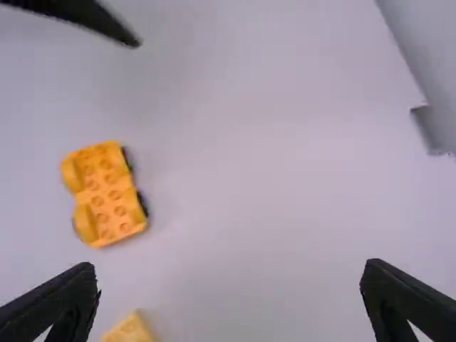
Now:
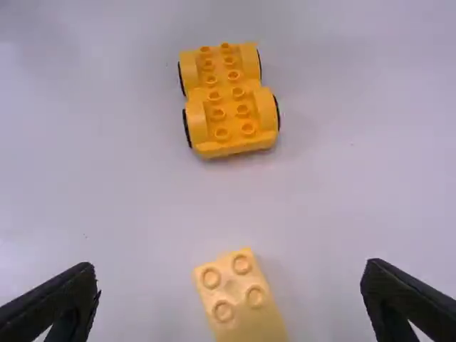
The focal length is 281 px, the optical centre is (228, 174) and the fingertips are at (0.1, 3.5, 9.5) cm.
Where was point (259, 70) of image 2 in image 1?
[127, 169]
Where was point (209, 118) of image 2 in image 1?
[93, 221]
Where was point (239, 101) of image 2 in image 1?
[115, 201]
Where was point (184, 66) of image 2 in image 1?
[66, 173]
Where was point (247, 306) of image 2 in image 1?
out of view
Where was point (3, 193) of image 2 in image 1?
out of view
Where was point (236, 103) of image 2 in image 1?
[113, 204]
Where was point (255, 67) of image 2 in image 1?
[122, 167]
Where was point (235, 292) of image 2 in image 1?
out of view
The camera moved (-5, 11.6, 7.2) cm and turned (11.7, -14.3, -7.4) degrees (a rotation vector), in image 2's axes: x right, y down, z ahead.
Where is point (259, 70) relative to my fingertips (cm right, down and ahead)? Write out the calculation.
In image 1: (127, 169)
Lens distortion: small
Corrected for the turn = (127, 169) rotated by (-11.7, 14.3, 7.4) degrees = (198, 218)
Disparity in y = 218 - 70 = 148 px
Pixels from centre = 218 - 174 = 44 px
Depth = (focal length · move down - pixels from centre · move ahead) / disparity = (281 · 11.6 - 44 · 7.2) / 148 = (3259.6 - 316.8) / 148 = 2942.8 / 148 = 19.9 cm
Right of the camera = (x - centre x) · depth / focal length = (259 - 228) · 19.9 / 281 = 2.2 cm
Down from the camera = (y - centre y) · depth / focal length = (70 - 174) · 19.9 / 281 = -7.4 cm
From the fingertips = (right, down, depth) - fingertips = (2.2, -7.4, 19.9) - (0.1, 3.5, 9.5) = (2.1, -10.9, 10.4) cm
Is that point where the fingertips would close? no
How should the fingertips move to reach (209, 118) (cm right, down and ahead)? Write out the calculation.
In image 1: (93, 221)
Lens distortion: small
Corrected for the turn = (93, 221) rotated by (-11.7, 14.3, 7.4) degrees = (159, 263)
Disparity in y = 263 - 118 = 145 px
Pixels from centre = 263 - 174 = 89 px
Depth = (focal length · move down - pixels from centre · move ahead) / disparity = (281 · 11.6 - 89 · 7.2) / 145 = (3259.6 - 640.8) / 145 = 2618.8 / 145 = 18.1 cm
Right of the camera = (x - centre x) · depth / focal length = (209 - 228) · 18.1 / 281 = -1.2 cm
Down from the camera = (y - centre y) · depth / focal length = (118 - 174) · 18.1 / 281 = -3.6 cm
From the fingertips = (right, down, depth) - fingertips = (-1.2, -3.6, 18.1) - (0.1, 3.5, 9.5) = (-1.3, -7.1, 8.6) cm
Is that point where the fingertips would close? no
